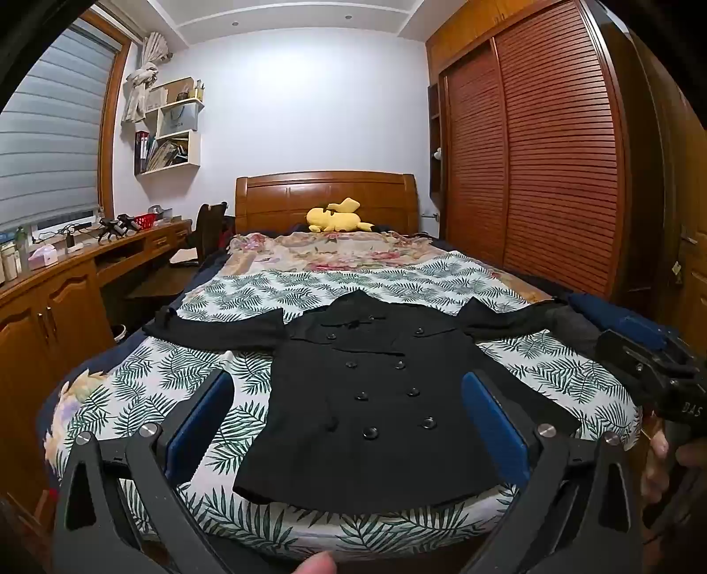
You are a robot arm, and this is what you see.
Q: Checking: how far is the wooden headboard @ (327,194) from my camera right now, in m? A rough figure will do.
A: I'd say 1.97m.
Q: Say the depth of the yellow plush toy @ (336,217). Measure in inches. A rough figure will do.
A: 72in or so.
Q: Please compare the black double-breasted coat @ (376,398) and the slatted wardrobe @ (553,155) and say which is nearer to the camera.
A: It looks like the black double-breasted coat is nearer.
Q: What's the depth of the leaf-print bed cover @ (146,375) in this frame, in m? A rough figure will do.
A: 0.46m.
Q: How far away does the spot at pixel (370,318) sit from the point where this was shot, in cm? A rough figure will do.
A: The camera is 71cm from the spot at pixel (370,318).
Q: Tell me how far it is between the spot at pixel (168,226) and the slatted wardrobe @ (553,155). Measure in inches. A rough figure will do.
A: It comes to 88in.
